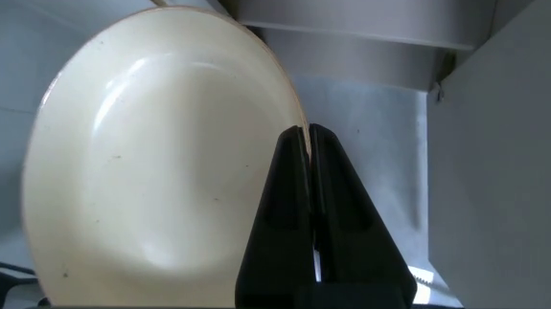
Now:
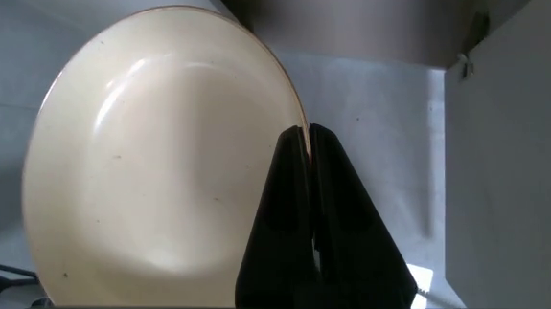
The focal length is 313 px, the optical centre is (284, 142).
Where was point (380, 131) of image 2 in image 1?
[376, 141]
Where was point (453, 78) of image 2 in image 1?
[432, 100]
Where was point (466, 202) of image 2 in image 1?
[441, 197]
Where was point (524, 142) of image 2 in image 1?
[471, 152]
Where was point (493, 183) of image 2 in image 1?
[456, 181]
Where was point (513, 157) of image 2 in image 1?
[466, 162]
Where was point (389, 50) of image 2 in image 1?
[382, 76]
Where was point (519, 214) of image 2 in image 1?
[469, 203]
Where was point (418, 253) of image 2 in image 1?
[408, 243]
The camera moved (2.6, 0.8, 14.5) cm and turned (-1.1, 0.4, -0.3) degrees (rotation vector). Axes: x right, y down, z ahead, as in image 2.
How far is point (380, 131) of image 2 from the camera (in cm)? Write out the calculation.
Same point in image 1: (376, 141)
Lens distortion: small
Corrected for the turn = (376, 141) rotated by (1.1, -0.4, 0.3) degrees = (374, 135)
Disparity in x = 374 - 380 = -6 px, too small to triangulate
Estimated depth ≈ 71.7 cm
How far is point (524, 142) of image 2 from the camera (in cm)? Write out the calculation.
Same point in image 1: (471, 152)
Lens distortion: small
Corrected for the turn = (471, 152) rotated by (1.1, -0.4, 0.3) degrees = (468, 147)
Disparity in x = 468 - 524 = -56 px
Pixels from centre = 468 - 284 = 184 px
Depth = (focal length · move right - pixels from centre · move ahead) / disparity = (313 · 2.6 - 184 · 14.5) / (-56) = (813.8 - 2668) / (-56) = -1854.2 / (-56) = 33.1 cm
